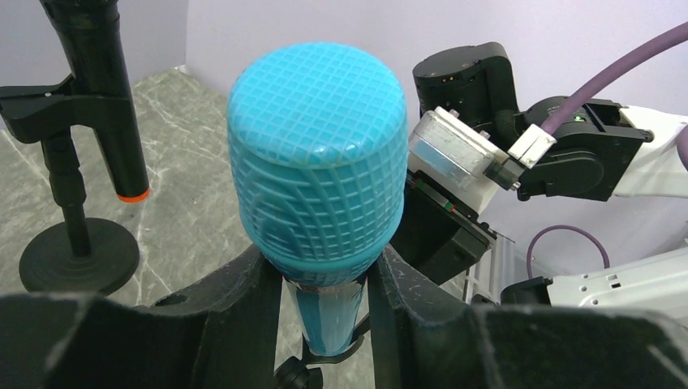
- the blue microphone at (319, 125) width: 0.037 m
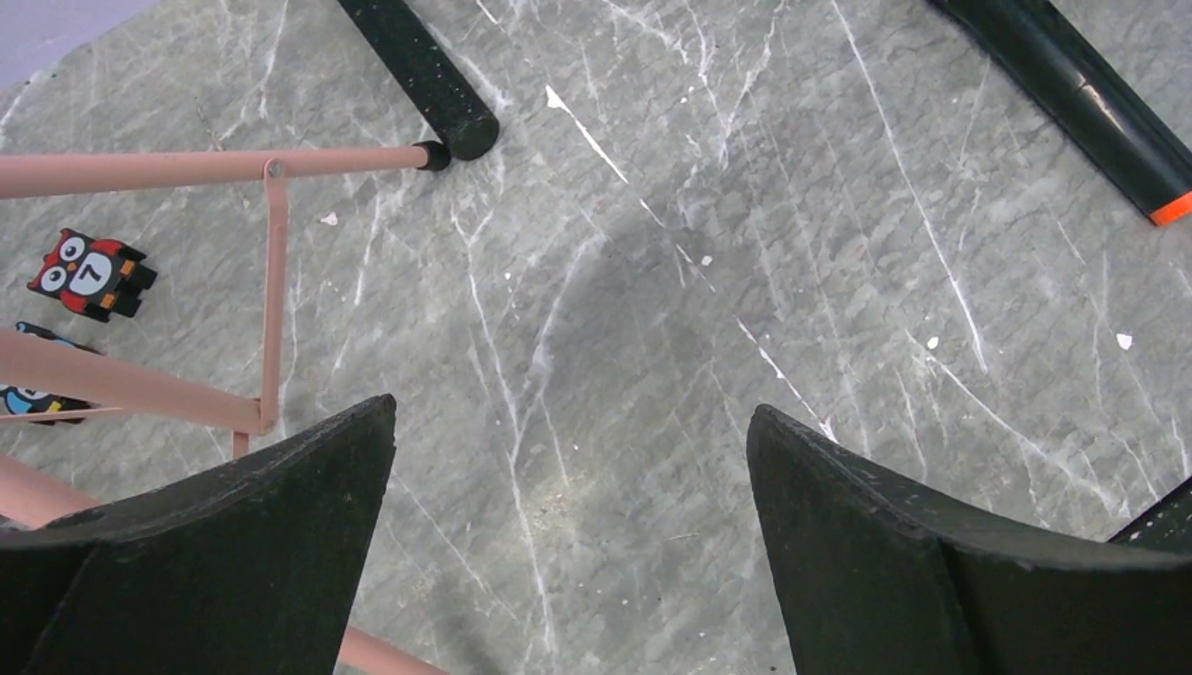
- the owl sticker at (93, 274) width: 0.067 m
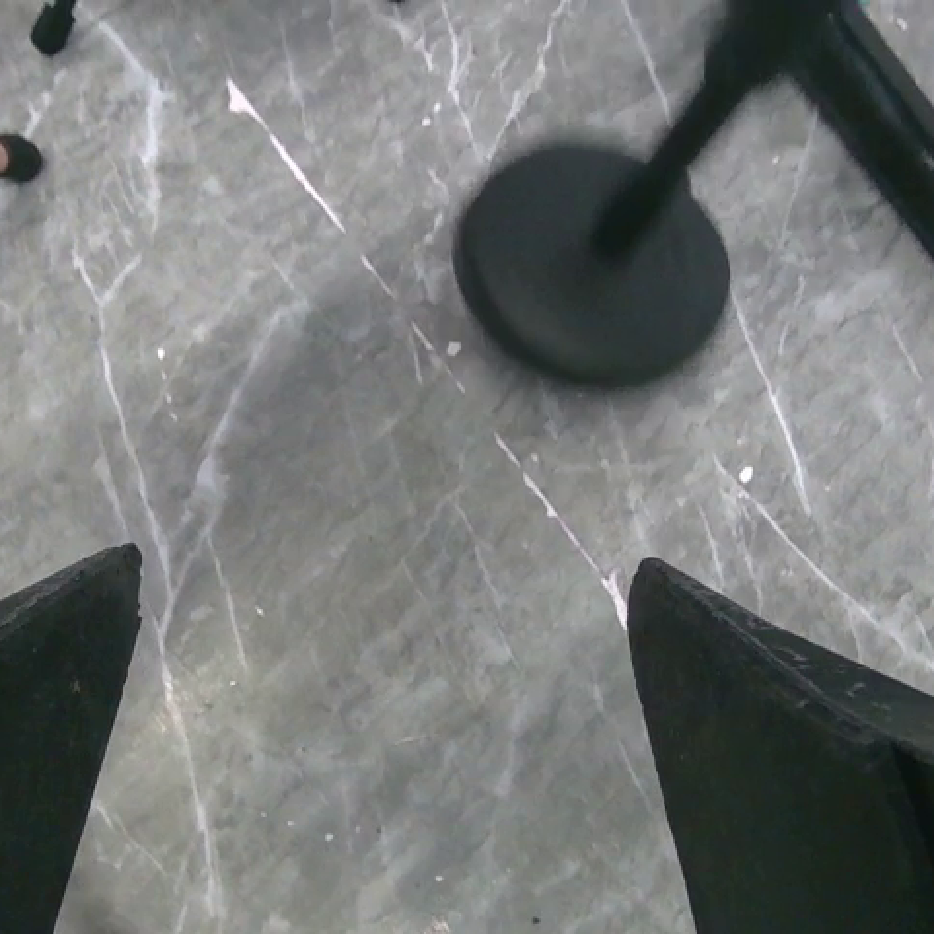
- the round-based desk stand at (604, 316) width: 0.107 m
